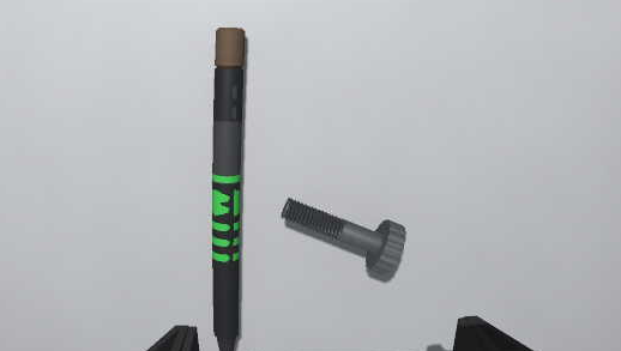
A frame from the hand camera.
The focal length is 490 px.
(1) In terms of depth, which comes first from the camera: the pen at (227, 187) or the spot at pixel (407, 322)?
A) the pen at (227, 187)
B) the spot at pixel (407, 322)
Solution: A)
(2) From where this photo was taken, how far away is the bolt at (345, 231)?
A) 16.9 centimeters
B) 11.4 centimeters
Solution: A)
(3) Between the pen at (227, 187) and the bolt at (345, 231), how far is it?
A) 2.9 centimeters
B) 6.6 centimeters
C) 1.9 centimeters
D) 4.3 centimeters
Solution: D)
(4) I want to know how far the spot at pixel (433, 137) is from the camera.
A) 62.9 centimeters
B) 17.7 centimeters
C) 33.3 centimeters
D) 9.4 centimeters
Solution: B)
